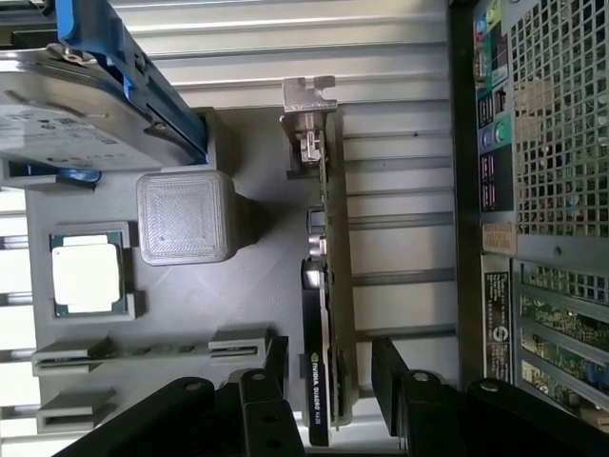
the hard drive located at (77, 95) distance from viewpoint - 12.4 cm
the point at (404, 120) distance from viewpoint - 25.8 cm
the gray holder tray located at (267, 287) distance from viewpoint - 25.3 cm
the point at (164, 94) distance from viewpoint - 15.1 cm
the gpu located at (316, 325) distance from viewpoint - 18.2 cm
the processor chip located at (88, 271) distance from viewpoint - 23.7 cm
camera depth of the silver bracket located at (306, 100) - 13.4 cm
